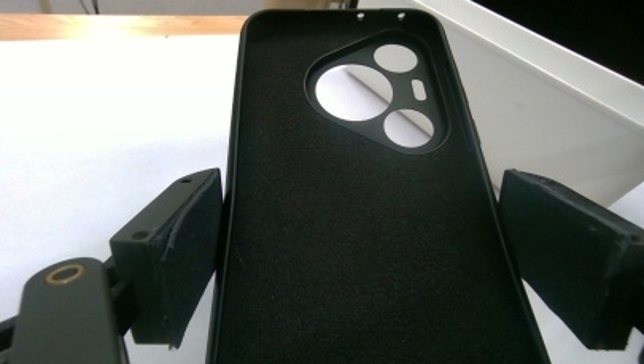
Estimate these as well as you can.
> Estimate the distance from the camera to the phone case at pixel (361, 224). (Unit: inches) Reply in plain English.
Looks like 3.7 in.
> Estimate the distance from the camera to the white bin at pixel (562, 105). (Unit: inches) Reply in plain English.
Looks like 8.8 in.
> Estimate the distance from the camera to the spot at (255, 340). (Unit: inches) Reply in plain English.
Looks like 3.2 in.
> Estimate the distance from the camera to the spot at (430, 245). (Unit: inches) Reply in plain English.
Looks like 3.6 in.
